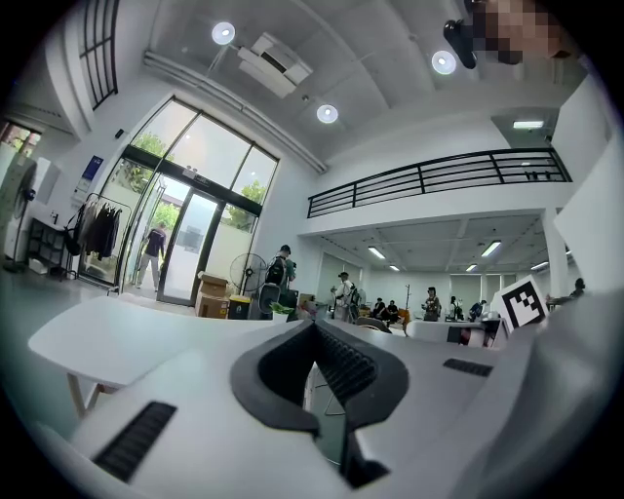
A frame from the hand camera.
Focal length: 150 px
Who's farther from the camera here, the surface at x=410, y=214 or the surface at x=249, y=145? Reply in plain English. That's the surface at x=249, y=145.
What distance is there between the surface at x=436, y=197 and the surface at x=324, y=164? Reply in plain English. About 3.5 meters, straight-line.
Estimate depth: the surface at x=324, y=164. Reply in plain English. Close to 4.4 meters.
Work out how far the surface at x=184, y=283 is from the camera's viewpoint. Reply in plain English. Maybe 2.3 meters.
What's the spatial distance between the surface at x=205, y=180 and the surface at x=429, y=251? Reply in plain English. About 6.3 meters apart.
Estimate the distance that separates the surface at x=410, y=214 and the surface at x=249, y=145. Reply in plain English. Just about 4.2 meters.
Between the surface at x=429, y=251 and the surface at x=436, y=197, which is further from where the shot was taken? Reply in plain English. Farther: the surface at x=429, y=251
